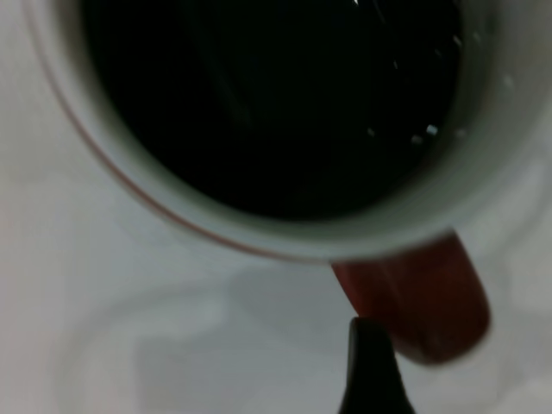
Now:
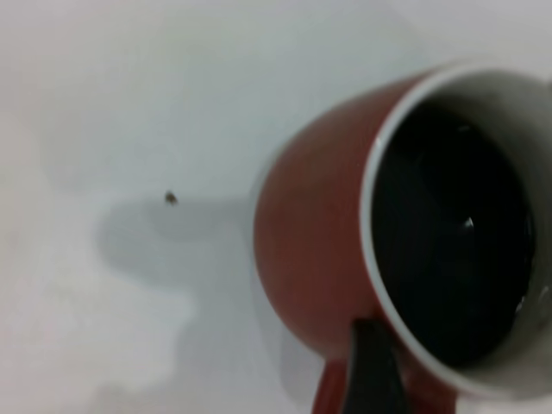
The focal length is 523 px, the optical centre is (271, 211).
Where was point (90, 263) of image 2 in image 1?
out of view
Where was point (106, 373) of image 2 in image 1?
out of view
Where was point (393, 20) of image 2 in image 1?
out of view
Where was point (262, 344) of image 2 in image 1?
out of view
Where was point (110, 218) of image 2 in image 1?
out of view
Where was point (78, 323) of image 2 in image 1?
out of view
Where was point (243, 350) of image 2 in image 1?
out of view
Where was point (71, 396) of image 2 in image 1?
out of view
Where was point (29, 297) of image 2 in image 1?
out of view
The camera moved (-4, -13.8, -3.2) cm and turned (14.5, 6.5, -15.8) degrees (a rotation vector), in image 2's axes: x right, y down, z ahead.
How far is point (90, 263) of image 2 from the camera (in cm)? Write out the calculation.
In image 1: out of view, so can't triangulate
Estimated depth ≈ 18.9 cm
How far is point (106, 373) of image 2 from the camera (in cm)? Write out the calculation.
In image 1: out of view, so can't triangulate
Estimated depth ≈ 18.8 cm
